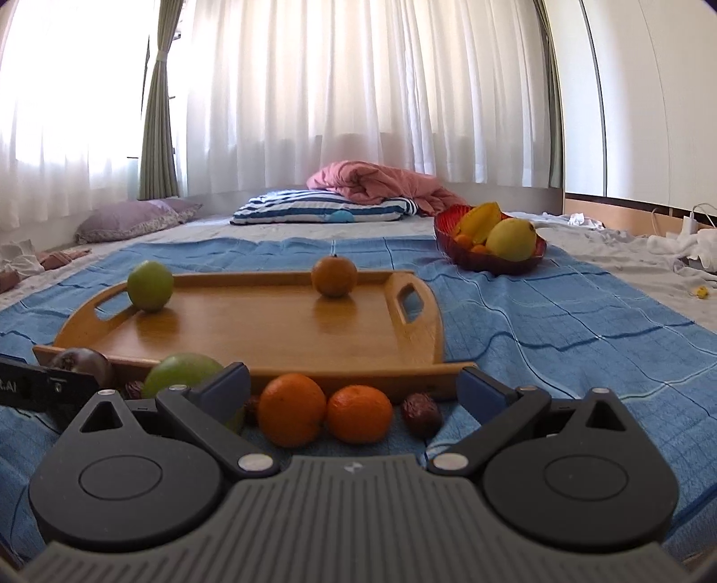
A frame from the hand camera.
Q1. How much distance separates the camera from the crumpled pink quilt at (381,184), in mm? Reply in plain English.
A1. The crumpled pink quilt at (381,184) has a depth from the camera of 1214mm.

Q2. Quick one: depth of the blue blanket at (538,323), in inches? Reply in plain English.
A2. The camera is separated from the blue blanket at (538,323) by 12.4in.

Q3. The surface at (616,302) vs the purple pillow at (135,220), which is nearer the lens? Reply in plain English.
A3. Weighing the surface at (616,302) against the purple pillow at (135,220) for camera distance, the nearer is the surface at (616,302).

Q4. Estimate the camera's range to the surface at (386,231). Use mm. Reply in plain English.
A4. The camera is separated from the surface at (386,231) by 983mm.

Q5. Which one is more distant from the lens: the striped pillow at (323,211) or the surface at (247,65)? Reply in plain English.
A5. Checking the striped pillow at (323,211) against the surface at (247,65), the farther from the camera turns out to be the surface at (247,65).

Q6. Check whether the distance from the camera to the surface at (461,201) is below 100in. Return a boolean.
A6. True

